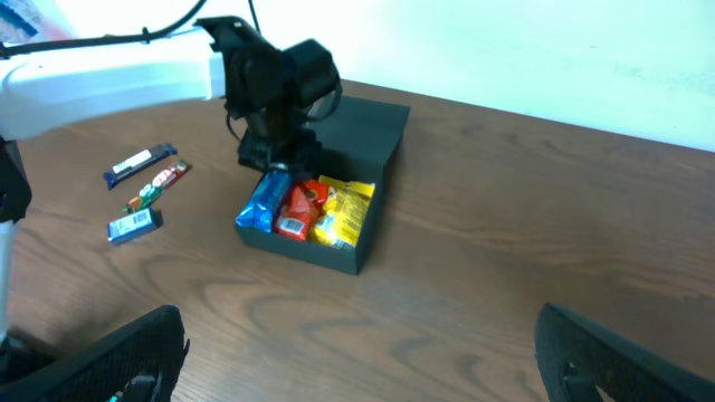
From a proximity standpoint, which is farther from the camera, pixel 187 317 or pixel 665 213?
pixel 665 213

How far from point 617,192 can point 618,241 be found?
111mm

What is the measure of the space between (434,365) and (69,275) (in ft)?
2.001

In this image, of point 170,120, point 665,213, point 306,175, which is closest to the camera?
point 306,175

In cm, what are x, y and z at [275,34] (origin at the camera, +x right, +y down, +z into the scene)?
(-18.7, -39.3, 85.8)

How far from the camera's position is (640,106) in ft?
2.324

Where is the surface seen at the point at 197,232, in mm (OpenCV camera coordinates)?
(-280, 60, 645)

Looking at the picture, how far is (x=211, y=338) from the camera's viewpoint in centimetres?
54.0

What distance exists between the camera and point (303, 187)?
627mm

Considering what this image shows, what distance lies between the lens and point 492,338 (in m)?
0.528

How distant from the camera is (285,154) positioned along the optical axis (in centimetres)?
50.2

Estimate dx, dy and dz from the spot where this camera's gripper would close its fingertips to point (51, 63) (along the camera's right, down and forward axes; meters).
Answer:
(-0.228, -0.138, 0.176)

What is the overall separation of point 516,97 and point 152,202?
77.6 cm

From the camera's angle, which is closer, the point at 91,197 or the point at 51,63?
the point at 51,63

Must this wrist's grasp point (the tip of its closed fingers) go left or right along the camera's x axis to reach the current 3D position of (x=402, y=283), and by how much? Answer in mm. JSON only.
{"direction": "right", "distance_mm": 79}

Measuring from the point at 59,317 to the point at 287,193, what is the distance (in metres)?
0.406

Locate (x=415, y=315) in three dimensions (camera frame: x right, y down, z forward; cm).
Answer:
(9.3, 17.7, 55.2)

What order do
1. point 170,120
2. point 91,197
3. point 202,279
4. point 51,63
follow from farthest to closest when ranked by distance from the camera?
1. point 170,120
2. point 91,197
3. point 202,279
4. point 51,63

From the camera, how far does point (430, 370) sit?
1.664 feet

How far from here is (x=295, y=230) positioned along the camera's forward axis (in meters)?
0.568

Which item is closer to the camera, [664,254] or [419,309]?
[419,309]

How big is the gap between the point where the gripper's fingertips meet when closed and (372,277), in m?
0.503

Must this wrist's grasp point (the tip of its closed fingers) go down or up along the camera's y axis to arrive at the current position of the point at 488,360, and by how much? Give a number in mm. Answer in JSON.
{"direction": "down", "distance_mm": 194}

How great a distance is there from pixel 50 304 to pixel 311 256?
0.427 meters

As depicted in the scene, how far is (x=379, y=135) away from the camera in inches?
27.94

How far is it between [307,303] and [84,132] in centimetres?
66.1

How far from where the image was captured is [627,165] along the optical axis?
705mm
